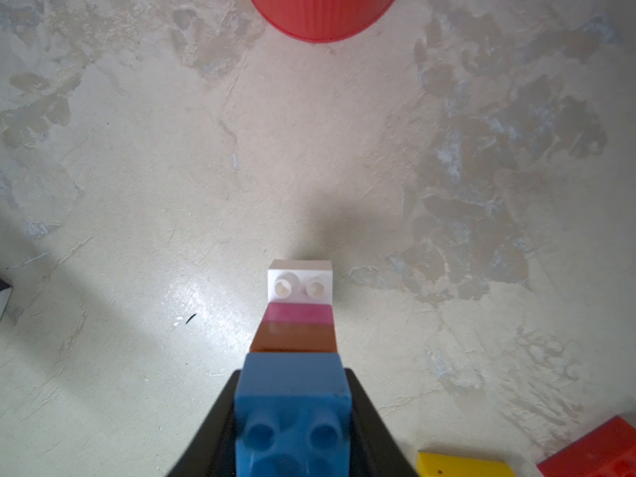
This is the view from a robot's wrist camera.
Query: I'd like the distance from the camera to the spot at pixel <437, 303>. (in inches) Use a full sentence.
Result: From the lens, the spot at pixel <437, 303> is about 7.7 inches away.
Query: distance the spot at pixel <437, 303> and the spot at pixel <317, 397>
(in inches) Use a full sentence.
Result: The distance separating the spot at pixel <437, 303> and the spot at pixel <317, 397> is roughly 5.7 inches.
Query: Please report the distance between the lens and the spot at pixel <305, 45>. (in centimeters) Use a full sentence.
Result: Looking through the camera, the spot at pixel <305, 45> is about 17.1 centimeters away.
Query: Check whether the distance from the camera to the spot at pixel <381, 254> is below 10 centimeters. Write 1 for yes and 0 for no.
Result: 0
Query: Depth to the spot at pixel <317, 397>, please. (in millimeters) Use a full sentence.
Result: From where the picture was taken, the spot at pixel <317, 397> is about 77 millimeters away.
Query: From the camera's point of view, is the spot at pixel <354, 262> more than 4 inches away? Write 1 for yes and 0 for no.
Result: 1
